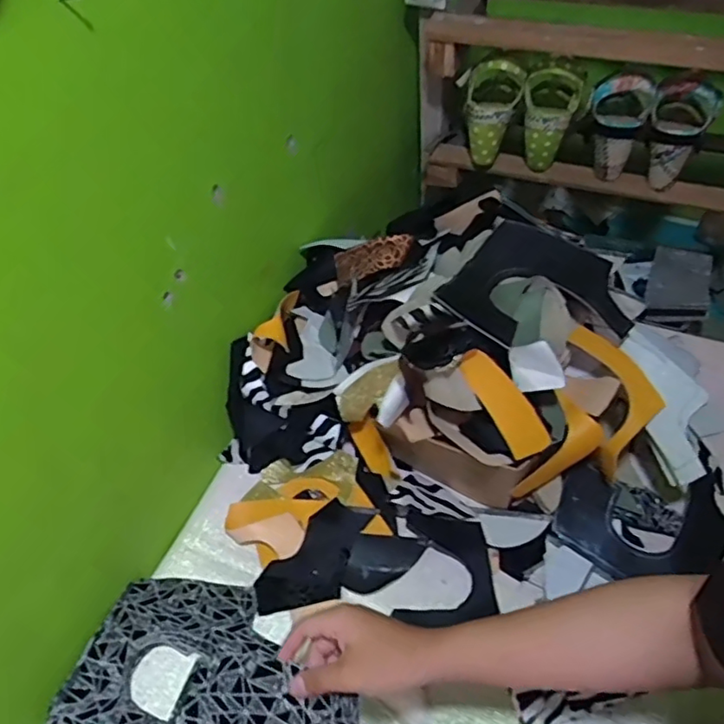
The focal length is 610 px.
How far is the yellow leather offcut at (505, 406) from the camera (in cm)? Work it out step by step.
Edge pixels: (471, 351), (536, 454)
Actual size ≈ 12.2 cm
Size in the image = √((536 − 471)² + (454 − 351)²) = 122 px
Distance from the camera = focal length × actual size / size in the image = 610 × 12.2 / 122 = 61.0 cm
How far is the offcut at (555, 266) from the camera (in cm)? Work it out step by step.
Edge pixels: (473, 255), (623, 339)
Actual size ≈ 18.1 cm
Size in the image = √((623 − 473)² + (339 − 255)²) = 172 px
Distance from the camera = focal length × actual size / size in the image = 610 × 18.1 / 172 = 64.2 cm
